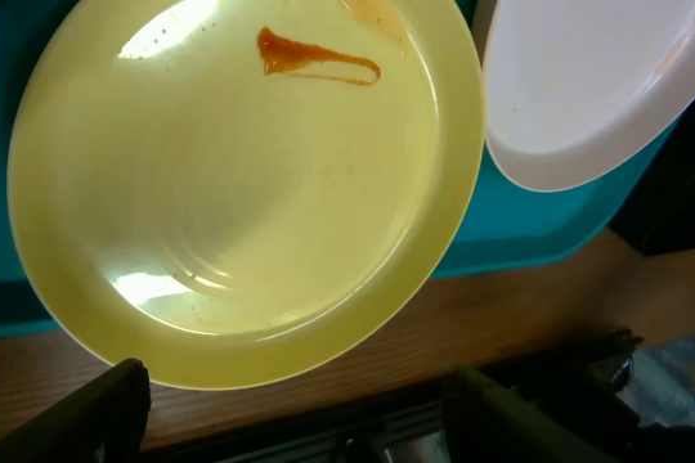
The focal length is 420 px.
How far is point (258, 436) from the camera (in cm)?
29.1
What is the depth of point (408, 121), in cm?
18.7
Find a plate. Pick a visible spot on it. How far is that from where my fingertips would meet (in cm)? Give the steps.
Where the fingertips would meet: pixel (292, 380), depth: about 9.5 cm
Plate: pixel (238, 194), depth: about 17.4 cm
Ahead = object depth - fingertip depth = 17.4 - 9.5 = 7.9 cm
Right of the fingertips: about -2.3 cm
Down from the fingertips: about -4.9 cm
Total distance = sqrt(ahead^2 + right^2 + down^2) = sqrt(7.9^2 + (-2.3)^2 + (-4.9)^2) = 9.6 cm
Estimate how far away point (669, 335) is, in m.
0.591
